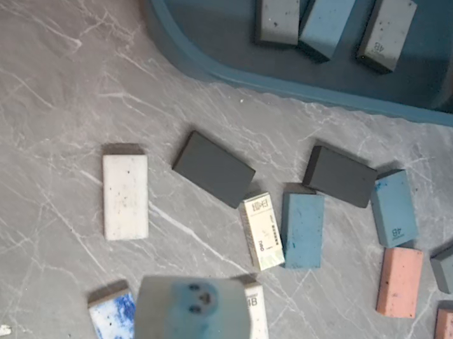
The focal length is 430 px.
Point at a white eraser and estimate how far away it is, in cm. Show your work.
Position in the image: (125, 168)
Edge pixels: (124, 154), (126, 239)
Span in pixels = sqrt((126 - 124)^2 + (239 - 154)^2) = 85 px
True span: about 4.4 cm
Distance = focal length * true span / span in pixels = 430 * 4.4 / 85 = 22.3 cm
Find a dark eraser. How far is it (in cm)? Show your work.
Position in the image: (205, 163)
Edge pixels: (182, 149), (246, 190)
Span in pixels = sqrt((246 - 182)^2 + (190 - 149)^2) = 76 px
True span: about 4.5 cm
Distance = focal length * true span / span in pixels = 430 * 4.5 / 76 = 25.5 cm
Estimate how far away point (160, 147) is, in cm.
25.0
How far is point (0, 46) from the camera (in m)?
0.225
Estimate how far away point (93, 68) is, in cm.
23.8
